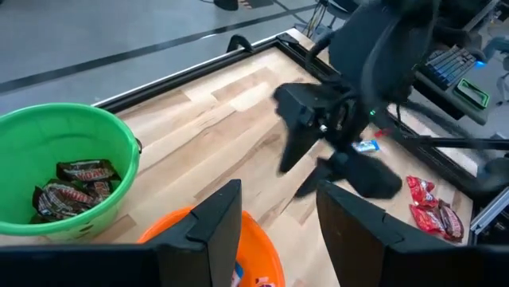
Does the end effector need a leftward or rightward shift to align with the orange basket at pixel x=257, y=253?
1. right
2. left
2
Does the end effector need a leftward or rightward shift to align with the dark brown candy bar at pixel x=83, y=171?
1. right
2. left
2
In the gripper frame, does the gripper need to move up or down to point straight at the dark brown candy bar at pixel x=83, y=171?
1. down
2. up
1
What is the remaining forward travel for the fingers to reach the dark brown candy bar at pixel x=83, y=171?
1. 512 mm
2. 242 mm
2
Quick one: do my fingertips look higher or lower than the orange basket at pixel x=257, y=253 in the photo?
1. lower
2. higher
2
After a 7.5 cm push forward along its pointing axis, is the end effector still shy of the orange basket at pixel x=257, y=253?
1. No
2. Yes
2
